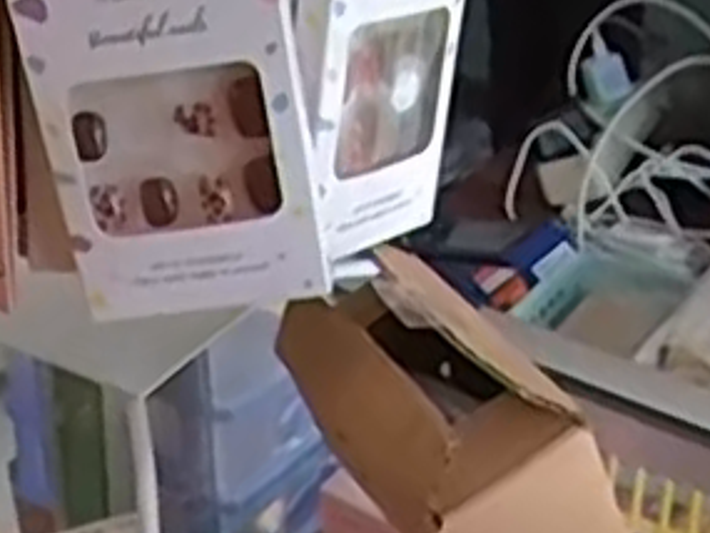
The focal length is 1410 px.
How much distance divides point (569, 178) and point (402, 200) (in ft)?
2.44

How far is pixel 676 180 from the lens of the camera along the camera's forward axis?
118.3cm

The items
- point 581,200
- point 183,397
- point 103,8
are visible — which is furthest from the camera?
point 581,200

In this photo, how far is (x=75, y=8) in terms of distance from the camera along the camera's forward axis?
13.72 inches

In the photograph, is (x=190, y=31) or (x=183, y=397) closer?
(x=190, y=31)

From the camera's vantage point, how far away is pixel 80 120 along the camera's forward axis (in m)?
0.37

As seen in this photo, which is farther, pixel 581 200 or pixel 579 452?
pixel 581 200

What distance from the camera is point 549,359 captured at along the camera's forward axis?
1.737 feet

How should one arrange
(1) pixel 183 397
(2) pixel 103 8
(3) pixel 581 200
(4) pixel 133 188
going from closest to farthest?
1. (2) pixel 103 8
2. (4) pixel 133 188
3. (1) pixel 183 397
4. (3) pixel 581 200

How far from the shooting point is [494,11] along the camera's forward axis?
2.76 m

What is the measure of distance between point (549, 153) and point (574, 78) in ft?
0.58

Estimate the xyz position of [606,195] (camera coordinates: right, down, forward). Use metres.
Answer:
(0.203, -0.058, 1.143)

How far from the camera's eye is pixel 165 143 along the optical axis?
1.244 ft

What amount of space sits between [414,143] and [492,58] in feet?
8.09

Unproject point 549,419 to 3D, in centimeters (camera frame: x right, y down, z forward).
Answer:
(5.2, 4.1, 38.2)

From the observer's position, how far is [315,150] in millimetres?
387

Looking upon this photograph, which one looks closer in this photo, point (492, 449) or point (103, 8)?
point (103, 8)

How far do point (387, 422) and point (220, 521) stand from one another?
0.37m

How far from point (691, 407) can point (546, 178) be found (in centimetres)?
67.7

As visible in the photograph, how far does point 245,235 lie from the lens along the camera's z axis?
383mm

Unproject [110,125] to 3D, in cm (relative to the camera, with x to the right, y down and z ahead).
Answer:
(-6.6, -3.8, 37.5)

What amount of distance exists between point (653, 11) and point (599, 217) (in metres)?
0.20

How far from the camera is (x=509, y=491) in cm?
38.8
